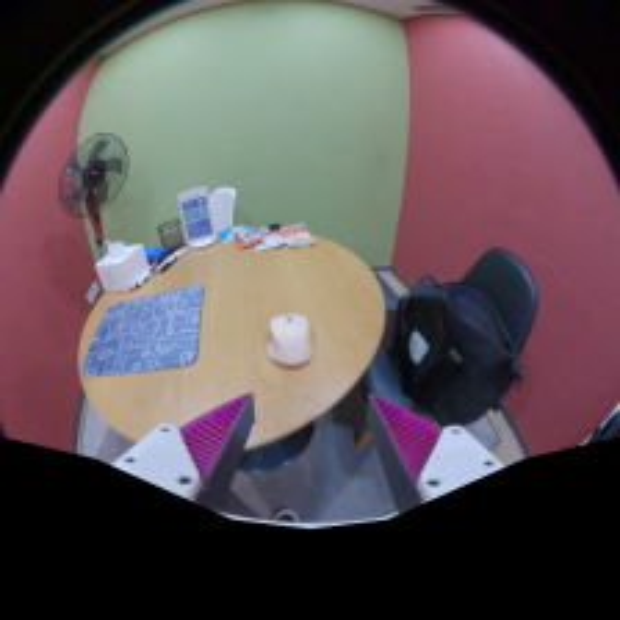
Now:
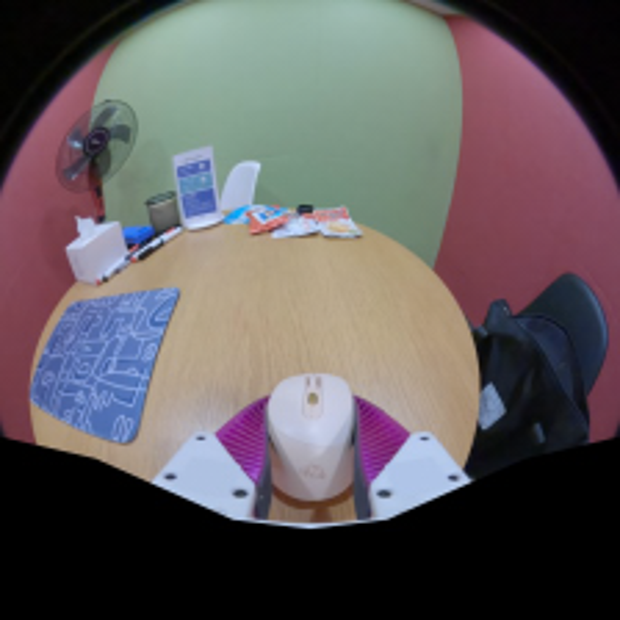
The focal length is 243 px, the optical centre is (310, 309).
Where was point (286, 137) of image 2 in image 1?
[254, 161]
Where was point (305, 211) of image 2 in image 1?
[275, 229]
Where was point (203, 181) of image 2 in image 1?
[201, 212]
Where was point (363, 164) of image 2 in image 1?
[321, 178]
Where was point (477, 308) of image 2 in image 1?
hidden
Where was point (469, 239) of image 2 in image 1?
[419, 232]
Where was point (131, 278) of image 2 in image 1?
[161, 283]
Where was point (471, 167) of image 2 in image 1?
[418, 168]
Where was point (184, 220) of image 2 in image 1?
[188, 241]
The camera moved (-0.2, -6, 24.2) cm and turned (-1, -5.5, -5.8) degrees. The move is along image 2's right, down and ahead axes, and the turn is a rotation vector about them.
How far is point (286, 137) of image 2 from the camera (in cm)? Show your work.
Match in image 1: (254, 161)
Lens distortion: too large to triangulate
Depth ≈ 101.2 cm
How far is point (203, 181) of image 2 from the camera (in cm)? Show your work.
Match in image 1: (201, 212)
Lens distortion: too large to triangulate
Depth ≈ 46.4 cm
